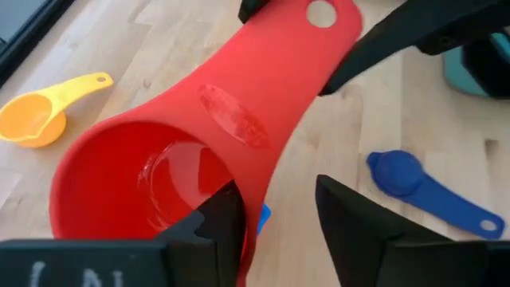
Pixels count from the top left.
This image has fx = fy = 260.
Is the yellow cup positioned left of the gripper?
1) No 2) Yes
2
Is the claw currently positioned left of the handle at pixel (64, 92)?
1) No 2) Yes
1
